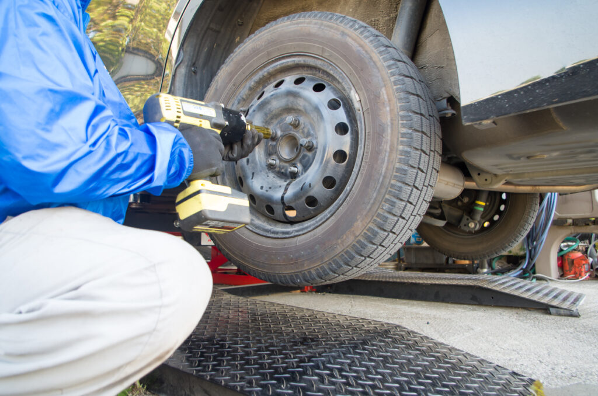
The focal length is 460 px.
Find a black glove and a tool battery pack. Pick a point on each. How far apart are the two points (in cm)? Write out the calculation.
Black glove: at (204, 151), depth ≈ 83.8 cm
Tool battery pack: at (212, 208), depth ≈ 80.5 cm
Difference across the image ≈ 10.5 cm
Depth difference = 83.8 - 80.5 = 3.3 cm
Total distance = √(difference across the image² + depth difference²) = √(10.5² + 3.3²) = 11.0 cm
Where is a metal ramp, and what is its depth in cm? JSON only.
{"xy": [462, 290], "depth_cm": 142.4}
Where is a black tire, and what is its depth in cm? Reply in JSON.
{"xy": [375, 155], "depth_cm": 91.9}
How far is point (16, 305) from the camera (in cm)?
60.1
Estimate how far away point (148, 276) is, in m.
0.630
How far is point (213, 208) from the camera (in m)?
0.806
